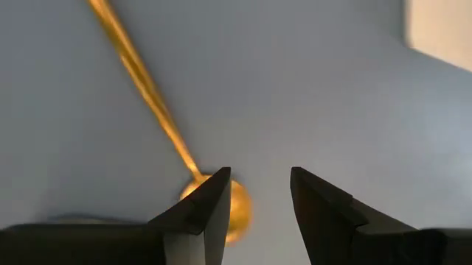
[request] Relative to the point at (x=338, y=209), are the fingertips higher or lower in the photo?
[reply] Higher.
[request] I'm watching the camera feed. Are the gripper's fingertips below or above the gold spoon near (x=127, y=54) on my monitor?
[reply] Below.
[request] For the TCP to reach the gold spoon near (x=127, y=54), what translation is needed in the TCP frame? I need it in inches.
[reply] Left by 2.4 in, up by 2.1 in, forward by 0.7 in.
